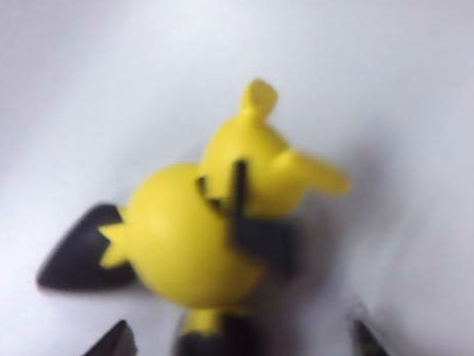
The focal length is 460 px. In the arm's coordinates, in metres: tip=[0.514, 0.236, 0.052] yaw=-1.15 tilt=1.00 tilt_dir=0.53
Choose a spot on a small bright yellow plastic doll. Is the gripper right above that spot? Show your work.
Small bright yellow plastic doll: pixel (220, 229)
Where the gripper would land: (242, 326)
Error right in the picture ≈ -0.001 m
Error up in the picture ≈ 0.017 m
Picture right, in the arm's axes = (cos(yaw), sin(yaw)) = (cos(-1.15), sin(-1.15)) = (0.408, -0.913)
Picture up, in the arm's axes = (-sin(yaw), cos(yaw)) = (0.913, 0.408)
Move = error right × picture right + error up × picture up = -0.001 × (0.408, -0.913) + 0.017 × (0.913, 0.408) = (0.015, 0.008) m
Goal = tip + move = (0.514, 0.236) + (0.015, 0.008) = (0.529, 0.244) m
Distance to move = √(0.015² + 0.008²) = 0.017 m
Lined up (within 0.02 m)? 0.017 < 0.02, so yes
